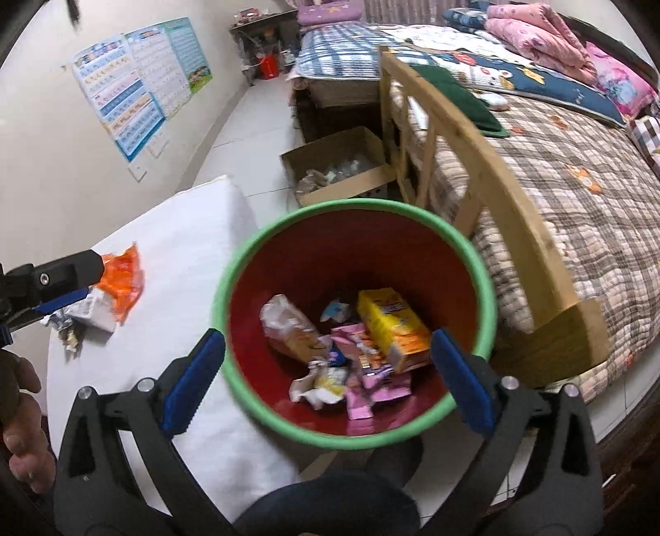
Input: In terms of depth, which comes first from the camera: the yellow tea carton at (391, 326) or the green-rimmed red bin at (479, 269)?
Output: The green-rimmed red bin is closer.
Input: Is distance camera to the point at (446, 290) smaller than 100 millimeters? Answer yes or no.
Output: no
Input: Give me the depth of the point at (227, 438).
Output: About 17.8 centimeters from the camera.
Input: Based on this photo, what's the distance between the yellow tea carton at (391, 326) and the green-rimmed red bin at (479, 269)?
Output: I get 14.7 centimeters.
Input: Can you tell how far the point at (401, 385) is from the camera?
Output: The depth is 29.8 centimeters.
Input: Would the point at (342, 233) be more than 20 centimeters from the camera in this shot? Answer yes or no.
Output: yes
